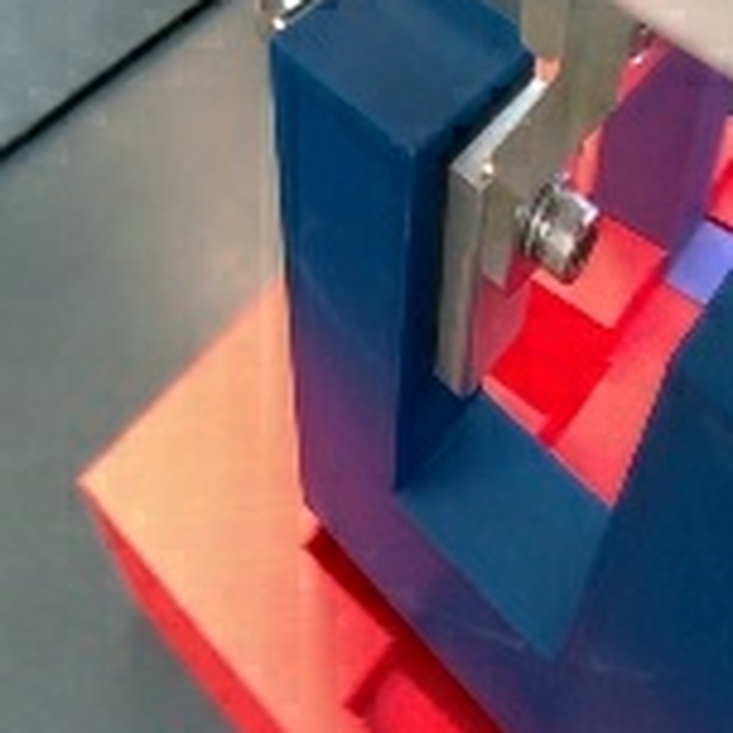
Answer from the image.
<question>How far back from the lens is pixel x=421, y=359? I need it in millimeters. No need to be exact.</question>
<answer>The depth is 144 mm.</answer>
<question>Is distance camera to pixel x=378, y=479 smaller than 80 mm? Yes or no?</question>
<answer>No.</answer>
<question>Which one is farther, camera-wise: pixel x=571, y=291 or pixel x=296, y=667?</question>
<answer>Pixel x=571, y=291 is further.</answer>
<question>Need the farther of pixel x=605, y=359 and pixel x=421, y=344 from the camera.</question>
<answer>Farther: pixel x=605, y=359</answer>
<question>From where this photo was taken, how far away is pixel x=142, y=696? I need it in millimeters. No need to be exact.</question>
<answer>Estimated at 236 mm.</answer>
<question>How long would a straight line from pixel x=378, y=479 to pixel x=296, y=667 be? I need it in millimeters. No need to be exact.</question>
<answer>About 44 mm.</answer>
<question>Checking: how far is pixel x=142, y=696 from pixel x=571, y=291? I need it in millimeters. No need to be exact.</question>
<answer>About 167 mm apart.</answer>
